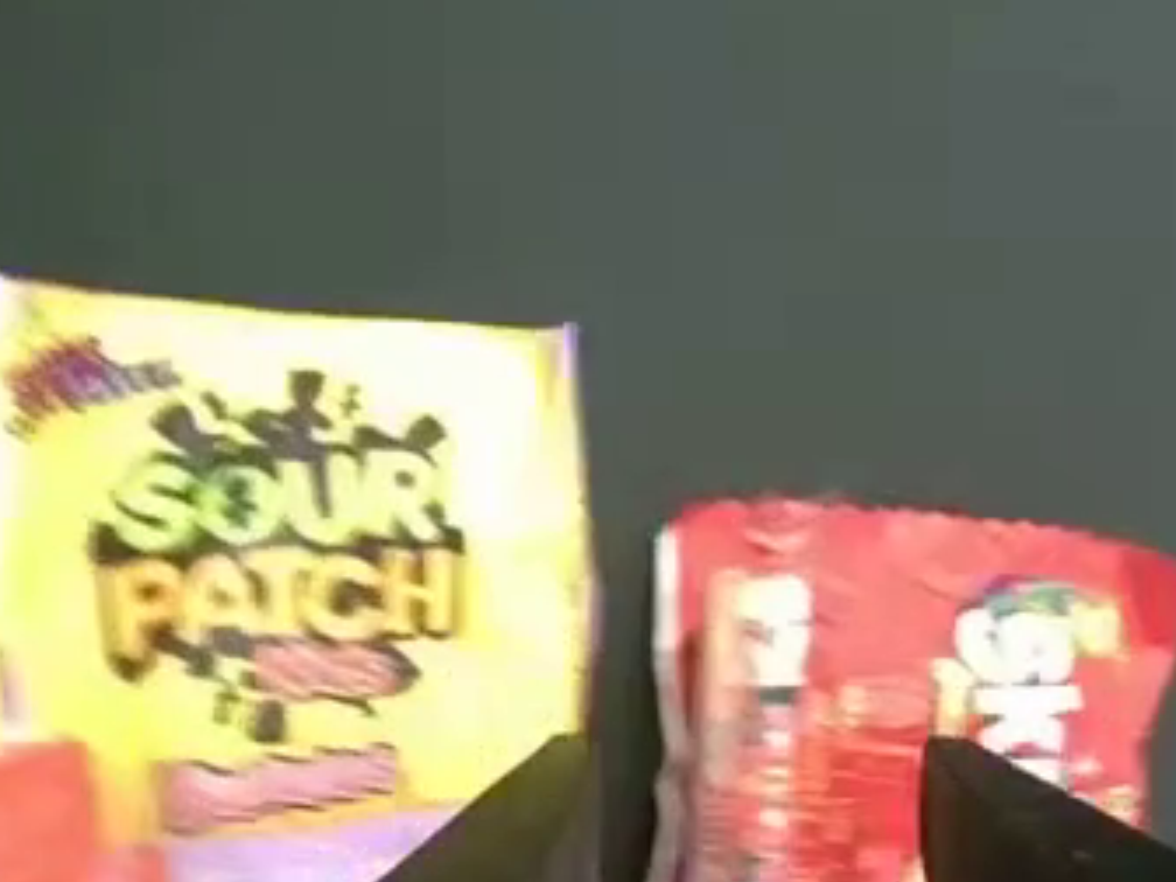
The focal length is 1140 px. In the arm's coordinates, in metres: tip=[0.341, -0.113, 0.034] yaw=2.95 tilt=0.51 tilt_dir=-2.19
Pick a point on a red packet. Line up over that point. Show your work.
Red packet: pixel (869, 628)
Where the gripper would land: (698, 770)
Error right in the picture ≈ 0.022 m
Error up in the picture ≈ 0.018 m
Picture right, in the arm's axes = (cos(yaw), sin(yaw)) = (cos(2.95), sin(2.95)) = (-0.982, 0.190)
Picture up, in the arm's axes = (-sin(yaw), cos(yaw)) = (-0.190, -0.982)
Move = error right × picture right + error up × picture up = 0.022 × (-0.982, 0.190) + 0.018 × (-0.190, -0.982) = (-0.025, -0.013) m
Target = tip + move = (0.341, -0.113) + (-0.025, -0.013) = (0.316, -0.126) m
Length of the move = √((-0.025)² + (-0.013)²) = 0.028 m
Already lined up (within 0.02 m)? 0.028 ≥ 0.02, so no
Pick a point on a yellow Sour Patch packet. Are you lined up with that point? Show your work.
Yellow Sour Patch packet: pixel (232, 645)
Where the gripper would land: (698, 770)
Error right in the picture ≈ -0.052 m
Error up in the picture ≈ 0.013 m
Picture right, in the arm's axes = (cos(yaw), sin(yaw)) = (cos(2.95), sin(2.95)) = (-0.982, 0.190)
Picture up, in the arm's axes = (-sin(yaw), cos(yaw)) = (-0.190, -0.982)
Move = error right × picture right + error up × picture up = -0.052 × (-0.982, 0.190) + 0.013 × (-0.190, -0.982) = (0.049, -0.023) m
Target = tip + move = (0.341, -0.113) + (0.049, -0.023) = (0.390, -0.136) m
Length of the move = √(0.049² + (-0.023)²) = 0.054 m
Lined up (within 0.02 m)? 0.054 ≥ 0.02, so no
